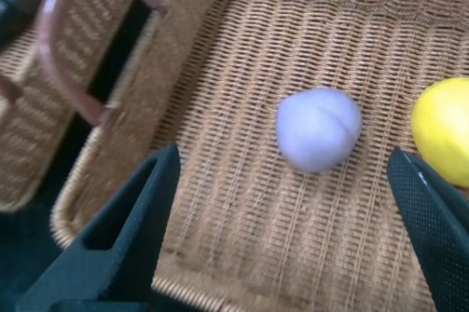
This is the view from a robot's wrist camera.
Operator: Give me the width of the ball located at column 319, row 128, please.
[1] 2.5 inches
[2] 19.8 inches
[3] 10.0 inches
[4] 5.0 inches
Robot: 1
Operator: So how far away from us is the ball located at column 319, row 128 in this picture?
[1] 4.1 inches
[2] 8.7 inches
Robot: 2
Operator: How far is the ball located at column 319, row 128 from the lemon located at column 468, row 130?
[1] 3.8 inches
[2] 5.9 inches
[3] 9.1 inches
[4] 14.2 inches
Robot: 1
